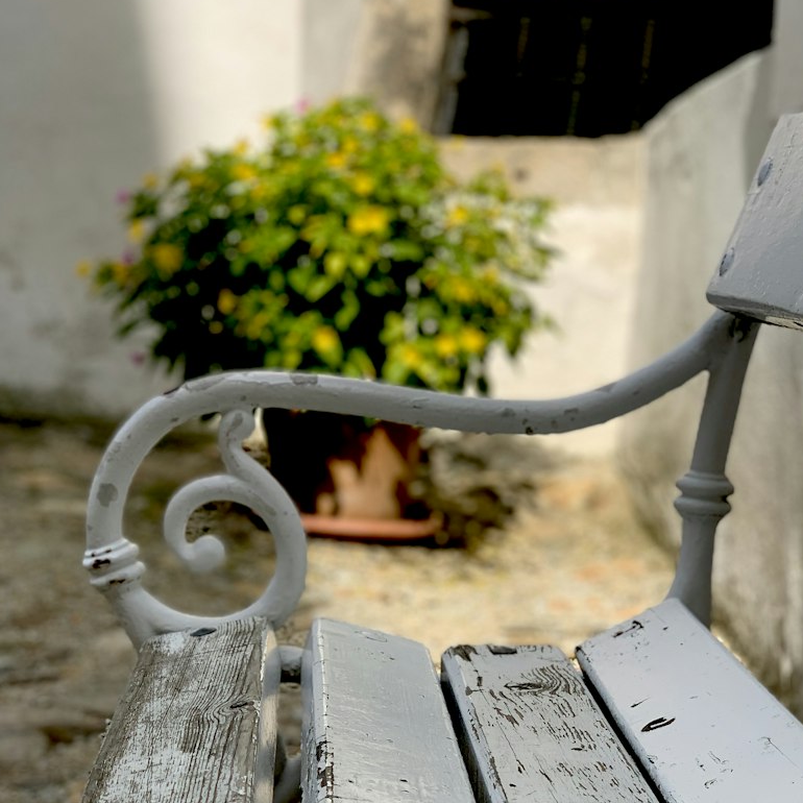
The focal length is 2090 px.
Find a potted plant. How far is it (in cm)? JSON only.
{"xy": [332, 283], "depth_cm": 283.2}
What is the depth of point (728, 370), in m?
1.624
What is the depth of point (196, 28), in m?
3.545
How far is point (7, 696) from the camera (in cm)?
238.4
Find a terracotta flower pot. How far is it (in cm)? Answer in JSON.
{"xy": [346, 469], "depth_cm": 294.5}
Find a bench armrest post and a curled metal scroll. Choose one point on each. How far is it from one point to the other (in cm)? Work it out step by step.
Bench armrest post: at (709, 472), depth ~ 165.9 cm
Curled metal scroll: at (263, 486), depth ~ 158.9 cm
Gap across the image ~ 34.9 cm
Depth gap = 165.9 - 158.9 = 7.0 cm
Total distance = sqrt(gap across the image**2 + depth gap**2) = sqrt(34.9**2 + 7.0**2) = 35.6 cm
